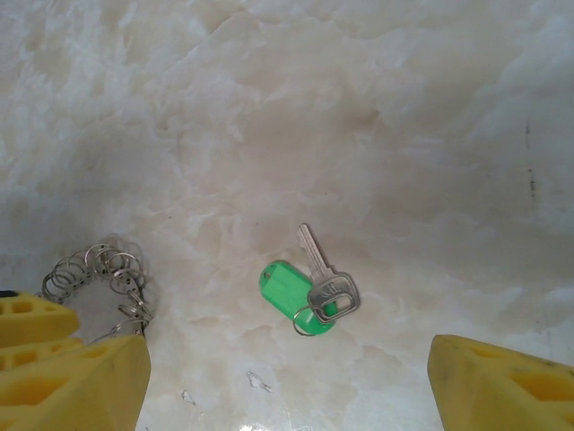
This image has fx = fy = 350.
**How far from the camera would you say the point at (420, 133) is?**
172 mm.

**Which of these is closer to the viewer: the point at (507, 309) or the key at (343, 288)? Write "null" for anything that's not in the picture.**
The point at (507, 309).

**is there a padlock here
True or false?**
False.

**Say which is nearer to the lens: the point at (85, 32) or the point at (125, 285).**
The point at (125, 285).

